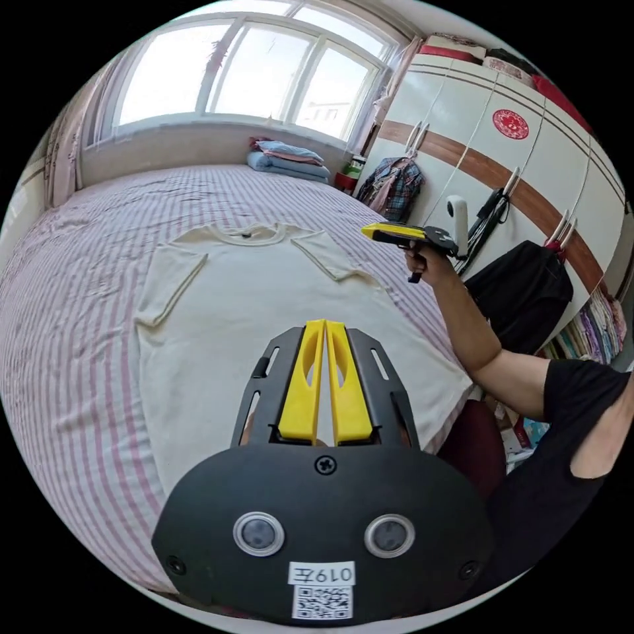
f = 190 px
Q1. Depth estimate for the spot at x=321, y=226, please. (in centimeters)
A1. 87.0 cm.

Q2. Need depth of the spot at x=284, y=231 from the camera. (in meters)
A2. 0.697 m.

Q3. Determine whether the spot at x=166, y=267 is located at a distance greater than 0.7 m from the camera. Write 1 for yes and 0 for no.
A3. 0

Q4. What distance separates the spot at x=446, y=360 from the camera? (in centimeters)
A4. 48.3 cm.

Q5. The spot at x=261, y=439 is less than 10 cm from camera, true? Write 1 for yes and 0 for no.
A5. 1

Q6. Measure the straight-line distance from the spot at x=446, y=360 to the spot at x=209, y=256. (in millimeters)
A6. 784 mm.

